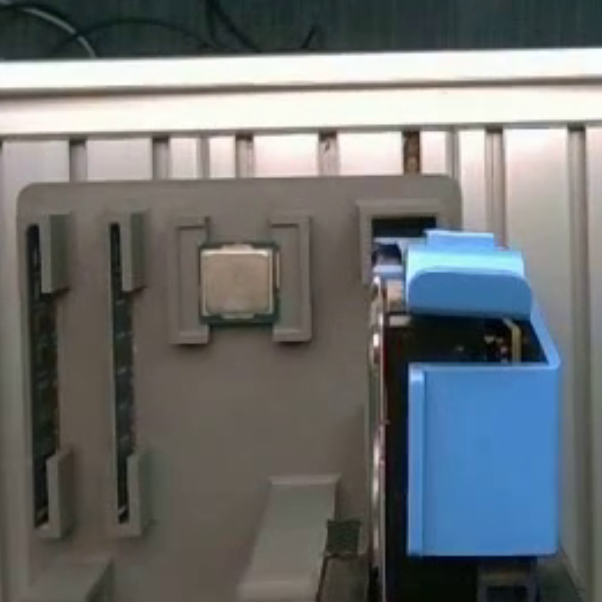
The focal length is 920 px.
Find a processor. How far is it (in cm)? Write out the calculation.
Position in the image: (243, 282)
Opposite edges: (238, 243), (238, 324)
Span in the image = 324 - 243 = 81 px
Real span ≈ 3.7 cm
Depth = focal length * real span / span in the image = 920 * 3.7 / 81 = 42.0 cm
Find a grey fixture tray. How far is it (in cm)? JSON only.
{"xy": [243, 430], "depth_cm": 42.9}
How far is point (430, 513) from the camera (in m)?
0.11
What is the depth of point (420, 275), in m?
0.12
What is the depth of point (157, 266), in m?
0.42
